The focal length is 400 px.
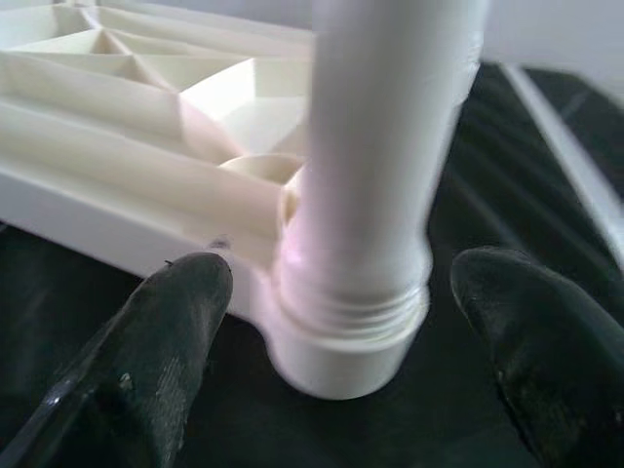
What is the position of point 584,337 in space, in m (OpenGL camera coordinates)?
(0.043, -0.017, -0.062)

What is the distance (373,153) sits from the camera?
0.315ft

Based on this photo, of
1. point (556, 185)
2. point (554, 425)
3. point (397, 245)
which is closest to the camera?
point (554, 425)

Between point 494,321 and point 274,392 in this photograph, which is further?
point 274,392

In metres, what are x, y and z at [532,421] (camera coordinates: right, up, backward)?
(0.038, -0.034, -0.068)

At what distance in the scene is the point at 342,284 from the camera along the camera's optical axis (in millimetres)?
119

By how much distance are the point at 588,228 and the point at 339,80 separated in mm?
234

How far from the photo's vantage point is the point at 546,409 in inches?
2.57

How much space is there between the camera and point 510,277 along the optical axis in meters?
0.081

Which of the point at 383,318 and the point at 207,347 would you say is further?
the point at 383,318

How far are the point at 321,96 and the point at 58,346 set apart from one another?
148 mm

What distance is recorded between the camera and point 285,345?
0.464 ft

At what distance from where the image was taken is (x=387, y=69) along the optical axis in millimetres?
85

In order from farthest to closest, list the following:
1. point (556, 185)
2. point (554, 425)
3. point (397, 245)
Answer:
point (556, 185), point (397, 245), point (554, 425)

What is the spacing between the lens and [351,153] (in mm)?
97

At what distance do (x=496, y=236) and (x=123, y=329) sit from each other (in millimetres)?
222

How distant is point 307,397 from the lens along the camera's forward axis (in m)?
0.149

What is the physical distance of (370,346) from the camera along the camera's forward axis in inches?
5.17

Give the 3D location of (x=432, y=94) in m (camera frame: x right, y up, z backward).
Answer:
(0.028, 0.031, -0.091)

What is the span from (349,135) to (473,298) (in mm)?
47

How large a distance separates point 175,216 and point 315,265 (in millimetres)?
112

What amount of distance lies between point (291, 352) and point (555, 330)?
3.65 inches

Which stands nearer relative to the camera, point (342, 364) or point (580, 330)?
point (580, 330)
